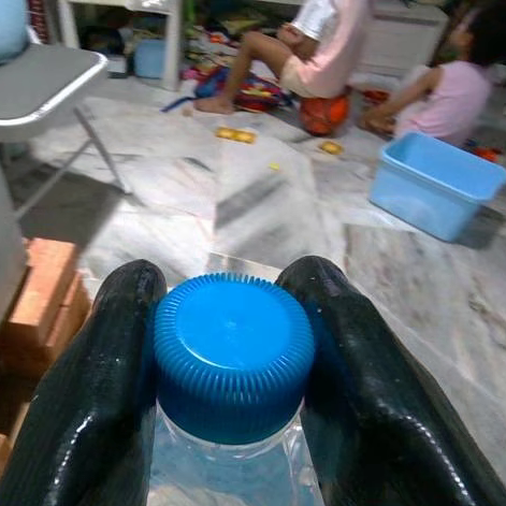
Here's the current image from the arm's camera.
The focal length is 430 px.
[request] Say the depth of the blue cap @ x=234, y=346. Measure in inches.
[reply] 2.7 inches
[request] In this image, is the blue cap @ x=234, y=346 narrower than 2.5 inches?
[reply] yes
